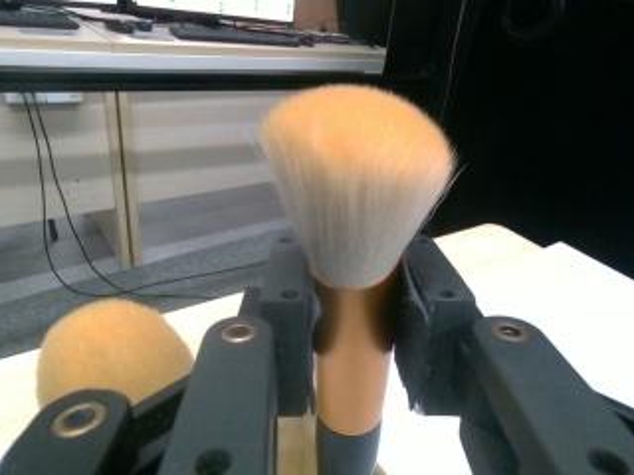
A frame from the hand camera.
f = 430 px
* **less depth (the brush at [355, 246] vs the surface at [268, 50]):** brush at [355, 246]
* **shallower of the surface at [633, 238] and the surface at [236, 274]:** surface at [633, 238]
* **greater camera distance (the surface at [329, 394], the surface at [211, 60]):** surface at [211, 60]
* **nearer item, the surface at [76, 398] vs the surface at [66, 390]:** surface at [76, 398]
* **the surface at [268, 50] → the surface at [633, 238] length (centimeters):** 119.2
* **d(the brush at [355, 246], the surface at [236, 274]) (centimeters):** 154.2
* **the surface at [329, 394] ↔ the surface at [66, 390] distance (centimeters):** 6.7
